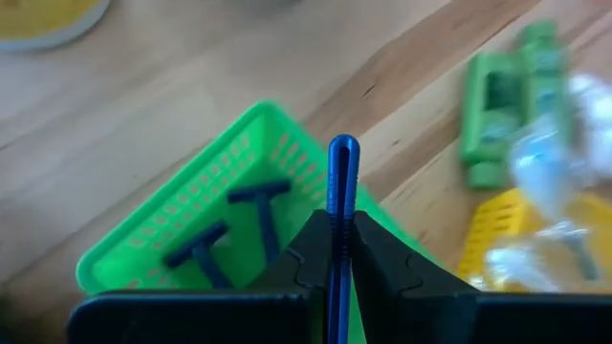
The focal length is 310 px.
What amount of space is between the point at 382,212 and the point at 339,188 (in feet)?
0.26

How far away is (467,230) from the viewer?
0.777 ft

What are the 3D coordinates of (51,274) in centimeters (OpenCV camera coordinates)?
(-14.3, 5.6, 17.0)

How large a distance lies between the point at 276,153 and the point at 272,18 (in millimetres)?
111

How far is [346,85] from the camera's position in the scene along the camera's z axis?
0.756 ft

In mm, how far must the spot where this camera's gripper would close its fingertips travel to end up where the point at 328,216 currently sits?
15

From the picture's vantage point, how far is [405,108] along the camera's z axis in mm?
239

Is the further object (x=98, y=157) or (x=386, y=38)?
(x=386, y=38)

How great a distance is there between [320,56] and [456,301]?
0.22 m

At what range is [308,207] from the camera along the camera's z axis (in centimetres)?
19.6

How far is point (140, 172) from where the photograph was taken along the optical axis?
0.619 ft

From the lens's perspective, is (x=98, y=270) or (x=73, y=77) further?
(x=73, y=77)

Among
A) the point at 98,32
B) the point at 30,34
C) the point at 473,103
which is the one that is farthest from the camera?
the point at 473,103

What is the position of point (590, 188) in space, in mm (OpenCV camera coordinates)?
(246, 12, 267)

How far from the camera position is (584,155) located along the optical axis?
249 mm

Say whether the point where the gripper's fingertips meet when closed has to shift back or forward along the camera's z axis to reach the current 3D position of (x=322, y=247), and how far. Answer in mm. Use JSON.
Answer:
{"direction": "back", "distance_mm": 35}

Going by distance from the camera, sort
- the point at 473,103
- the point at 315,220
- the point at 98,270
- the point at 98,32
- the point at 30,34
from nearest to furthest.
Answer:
the point at 315,220, the point at 98,270, the point at 30,34, the point at 98,32, the point at 473,103

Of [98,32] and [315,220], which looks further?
[98,32]

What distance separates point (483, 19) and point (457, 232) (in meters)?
0.19

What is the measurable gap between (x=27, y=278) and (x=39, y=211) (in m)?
0.04

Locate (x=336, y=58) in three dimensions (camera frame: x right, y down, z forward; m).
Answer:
(0.021, -0.087, 0.232)

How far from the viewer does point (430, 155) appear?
0.24m

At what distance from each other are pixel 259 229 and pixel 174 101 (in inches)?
3.92

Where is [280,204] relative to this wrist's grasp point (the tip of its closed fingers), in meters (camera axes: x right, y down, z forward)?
(-0.027, 0.000, 0.087)

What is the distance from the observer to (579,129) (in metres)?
0.25

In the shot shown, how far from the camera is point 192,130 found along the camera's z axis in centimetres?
20.0

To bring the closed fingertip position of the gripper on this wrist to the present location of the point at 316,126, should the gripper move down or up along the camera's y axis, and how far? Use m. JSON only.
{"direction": "up", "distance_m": 0.053}
